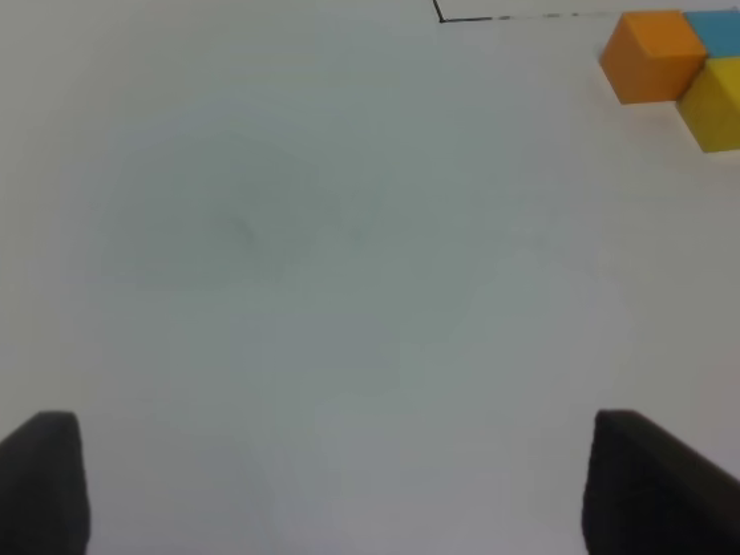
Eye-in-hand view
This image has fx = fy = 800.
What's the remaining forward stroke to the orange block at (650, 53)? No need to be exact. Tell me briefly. Estimated 368 mm.
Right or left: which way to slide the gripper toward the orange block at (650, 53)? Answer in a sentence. I'm going with right.
